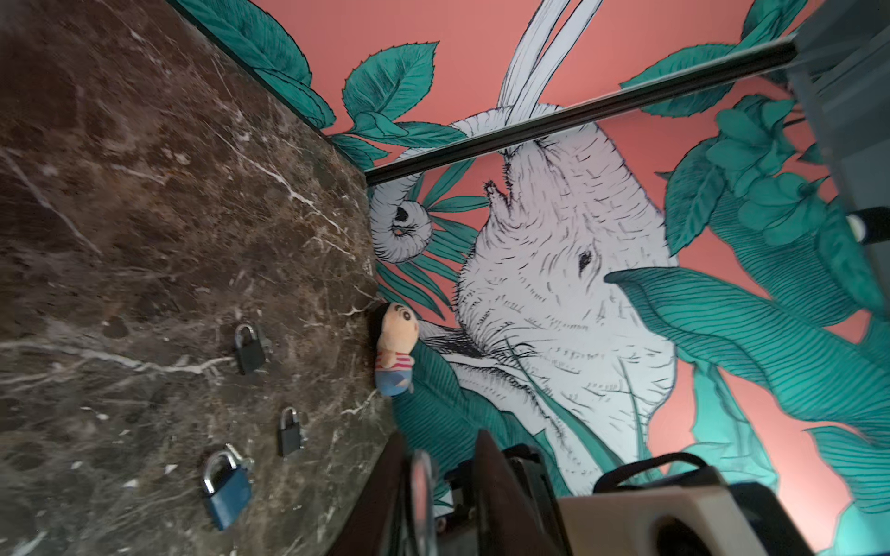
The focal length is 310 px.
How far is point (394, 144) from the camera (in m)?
0.754
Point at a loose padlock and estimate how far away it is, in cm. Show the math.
Location: (225, 499)
Opposite edges: (202, 486), (251, 488)
Span in the image = √((251 - 202)² + (488 - 486)²) = 49 px
Actual span ≈ 4.5 cm
Depth = focal length · actual span / span in the image = 310 · 4.5 / 49 = 28.5 cm
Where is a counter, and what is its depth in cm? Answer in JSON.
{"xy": [144, 193], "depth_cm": 28.8}
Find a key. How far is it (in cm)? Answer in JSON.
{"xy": [239, 457], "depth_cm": 32.9}
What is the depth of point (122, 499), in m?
0.235
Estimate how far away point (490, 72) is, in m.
0.592
